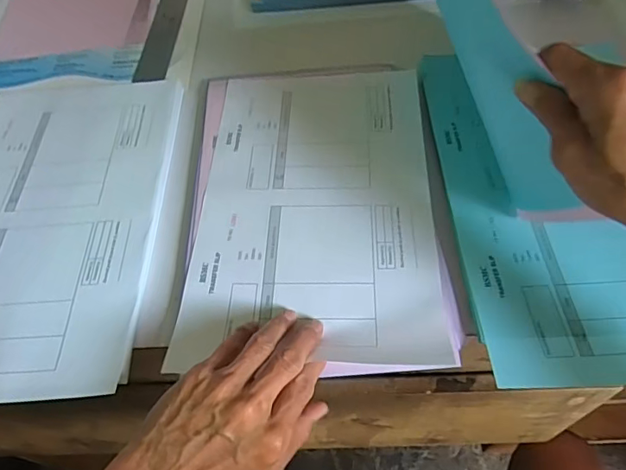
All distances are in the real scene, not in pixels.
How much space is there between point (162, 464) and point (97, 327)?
0.481ft

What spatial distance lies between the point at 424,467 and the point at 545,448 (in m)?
0.467

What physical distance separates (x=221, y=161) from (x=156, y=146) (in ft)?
0.256

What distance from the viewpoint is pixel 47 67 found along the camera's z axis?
24.72 inches

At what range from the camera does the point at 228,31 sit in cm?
65.1

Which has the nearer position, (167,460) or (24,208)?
(167,460)

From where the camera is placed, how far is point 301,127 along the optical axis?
0.518 metres

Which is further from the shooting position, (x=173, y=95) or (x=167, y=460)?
(x=173, y=95)

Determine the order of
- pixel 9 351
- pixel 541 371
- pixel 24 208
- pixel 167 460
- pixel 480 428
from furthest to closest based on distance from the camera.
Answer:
pixel 480 428, pixel 24 208, pixel 9 351, pixel 541 371, pixel 167 460

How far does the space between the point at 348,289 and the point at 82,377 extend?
217 millimetres

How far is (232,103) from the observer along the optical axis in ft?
1.795

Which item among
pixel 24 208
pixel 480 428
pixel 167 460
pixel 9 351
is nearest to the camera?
pixel 167 460

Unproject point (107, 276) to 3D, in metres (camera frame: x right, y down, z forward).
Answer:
(-0.181, 0.036, 0.426)

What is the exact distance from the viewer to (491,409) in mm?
485

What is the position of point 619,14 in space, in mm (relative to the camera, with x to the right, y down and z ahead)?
(434, -312, 683)

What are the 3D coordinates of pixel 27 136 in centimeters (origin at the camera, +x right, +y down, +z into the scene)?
(-31.8, -11.0, 53.8)

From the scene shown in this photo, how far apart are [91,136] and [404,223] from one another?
35.6 cm

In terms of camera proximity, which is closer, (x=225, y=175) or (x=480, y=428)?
(x=225, y=175)

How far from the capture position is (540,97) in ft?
0.982

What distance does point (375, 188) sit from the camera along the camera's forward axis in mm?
463

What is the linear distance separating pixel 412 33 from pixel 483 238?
279mm

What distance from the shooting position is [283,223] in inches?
17.51

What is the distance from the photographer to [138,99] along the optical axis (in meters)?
0.568
